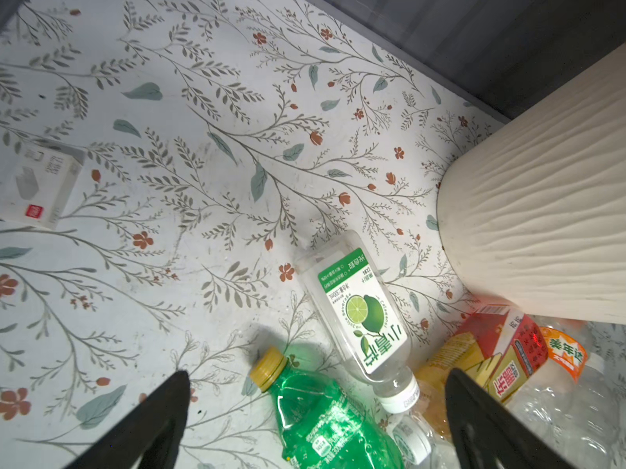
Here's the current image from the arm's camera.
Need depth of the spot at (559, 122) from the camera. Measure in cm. ~22.0 centimetres.
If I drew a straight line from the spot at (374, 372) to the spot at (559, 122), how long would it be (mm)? ~254 millimetres.
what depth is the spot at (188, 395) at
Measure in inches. ~3.8 inches.
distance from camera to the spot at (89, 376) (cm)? ~19.8 centimetres.
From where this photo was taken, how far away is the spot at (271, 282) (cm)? ~25.8 centimetres.
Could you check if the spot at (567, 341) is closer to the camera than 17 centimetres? No.
